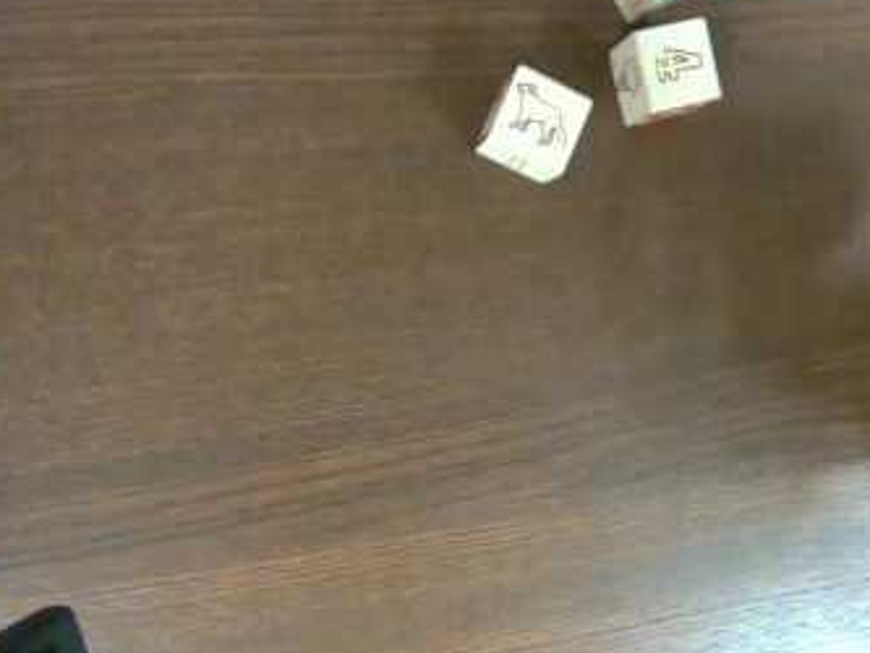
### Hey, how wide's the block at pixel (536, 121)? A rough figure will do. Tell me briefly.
Around 32 mm across.

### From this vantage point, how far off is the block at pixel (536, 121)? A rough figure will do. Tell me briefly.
It's 303 mm away.

